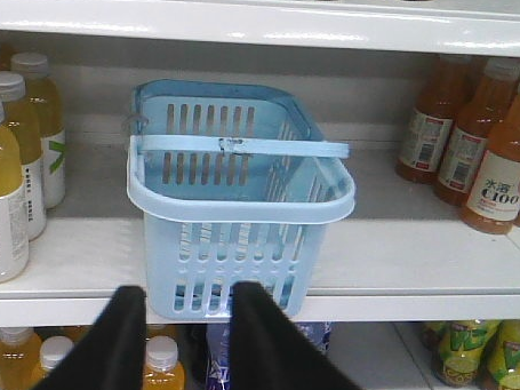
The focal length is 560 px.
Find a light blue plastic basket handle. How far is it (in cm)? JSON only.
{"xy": [152, 142], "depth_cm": 45.6}
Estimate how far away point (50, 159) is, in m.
0.649
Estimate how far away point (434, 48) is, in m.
0.464
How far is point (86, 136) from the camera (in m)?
0.853
